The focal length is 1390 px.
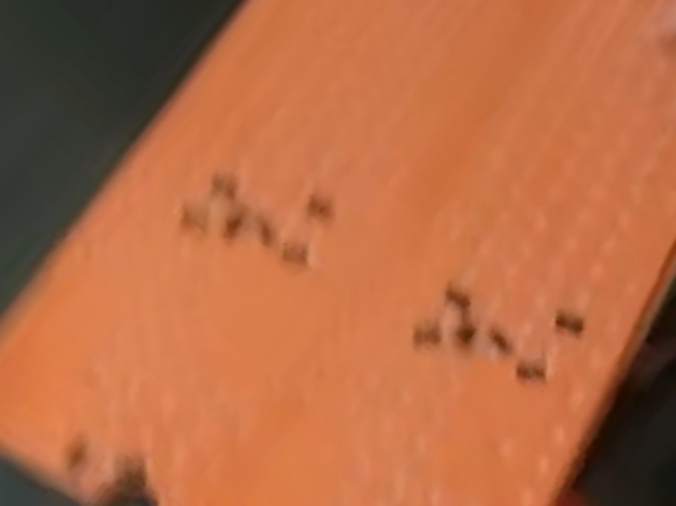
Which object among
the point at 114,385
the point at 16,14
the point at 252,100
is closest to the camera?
the point at 114,385

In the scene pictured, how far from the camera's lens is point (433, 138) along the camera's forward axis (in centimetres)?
75.9

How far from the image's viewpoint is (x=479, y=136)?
0.759 metres

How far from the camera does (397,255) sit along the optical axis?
719 millimetres

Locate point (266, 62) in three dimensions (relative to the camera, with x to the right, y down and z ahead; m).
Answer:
(-0.040, -0.106, 0.773)

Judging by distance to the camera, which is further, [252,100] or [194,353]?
[252,100]

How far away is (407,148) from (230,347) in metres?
0.151

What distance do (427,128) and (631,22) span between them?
0.138 meters

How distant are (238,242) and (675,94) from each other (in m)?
0.253

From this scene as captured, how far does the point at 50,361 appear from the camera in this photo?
683mm

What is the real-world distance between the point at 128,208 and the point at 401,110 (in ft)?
0.520

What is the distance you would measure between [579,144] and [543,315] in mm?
112

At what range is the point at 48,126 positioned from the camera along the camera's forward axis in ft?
4.281

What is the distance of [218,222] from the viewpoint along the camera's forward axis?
2.396ft

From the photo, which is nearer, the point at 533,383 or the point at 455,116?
the point at 533,383

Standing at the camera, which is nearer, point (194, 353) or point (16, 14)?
point (194, 353)

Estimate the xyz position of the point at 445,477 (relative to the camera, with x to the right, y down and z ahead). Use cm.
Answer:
(5.0, 10.5, 64.9)

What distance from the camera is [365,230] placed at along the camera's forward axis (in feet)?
2.382

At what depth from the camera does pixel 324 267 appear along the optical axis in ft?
2.352

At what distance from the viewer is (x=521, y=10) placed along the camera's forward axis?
0.801 meters

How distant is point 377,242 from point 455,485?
0.142 meters

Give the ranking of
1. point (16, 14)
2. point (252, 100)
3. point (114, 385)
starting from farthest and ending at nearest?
point (16, 14) > point (252, 100) > point (114, 385)

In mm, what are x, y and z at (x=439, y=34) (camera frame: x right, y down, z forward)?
(58, -125, 790)
